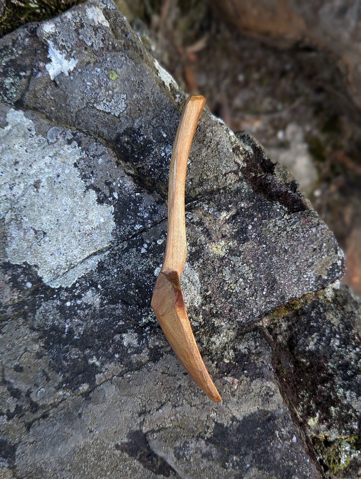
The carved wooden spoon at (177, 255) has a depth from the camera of 25.8 centimetres.
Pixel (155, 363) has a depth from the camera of 27.1 centimetres.
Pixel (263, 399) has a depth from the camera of 26.6 centimetres.
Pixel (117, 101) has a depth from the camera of 29.0 centimetres.
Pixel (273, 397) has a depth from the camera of 26.7 centimetres.
